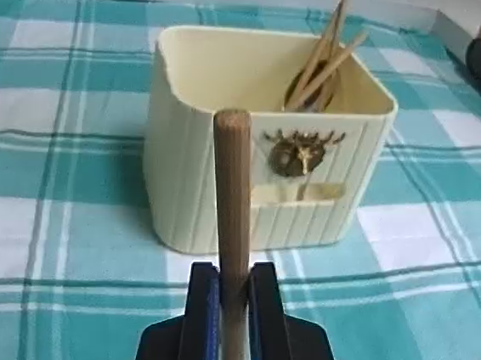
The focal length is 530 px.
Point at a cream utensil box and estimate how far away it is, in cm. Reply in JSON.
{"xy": [206, 71], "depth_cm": 43.2}
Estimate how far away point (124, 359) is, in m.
0.30
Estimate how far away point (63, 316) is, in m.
0.32
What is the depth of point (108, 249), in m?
0.37
